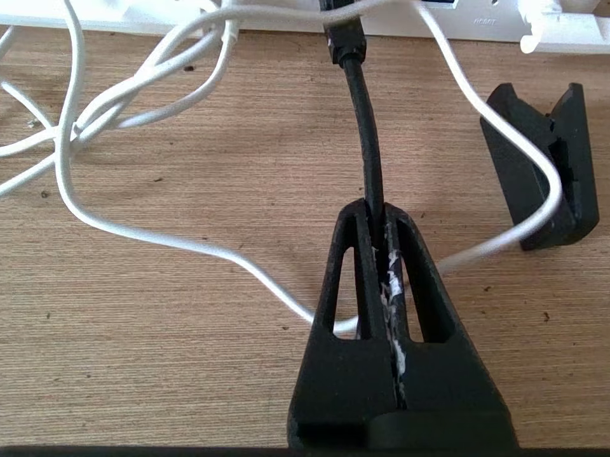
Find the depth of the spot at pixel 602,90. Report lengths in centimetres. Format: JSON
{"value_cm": 17.9}
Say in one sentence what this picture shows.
A black gripper is at a black cable on a wood-grain surface, with white cables and a black notched object nearby.
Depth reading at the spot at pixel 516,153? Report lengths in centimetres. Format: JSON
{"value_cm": 14.8}
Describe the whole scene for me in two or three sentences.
A black gripper reaches in from the bottom and its tips are around a black cable that runs up to a white device at the top edge. White cables loop across the wood-grain surface, mostly on the left. A black, notched object sits on the right.
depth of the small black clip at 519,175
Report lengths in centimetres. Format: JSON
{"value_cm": 14.6}
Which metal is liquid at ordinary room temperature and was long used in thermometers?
Mercury
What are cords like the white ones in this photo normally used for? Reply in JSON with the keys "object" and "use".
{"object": "white cord", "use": "carrying power or data between devices"}
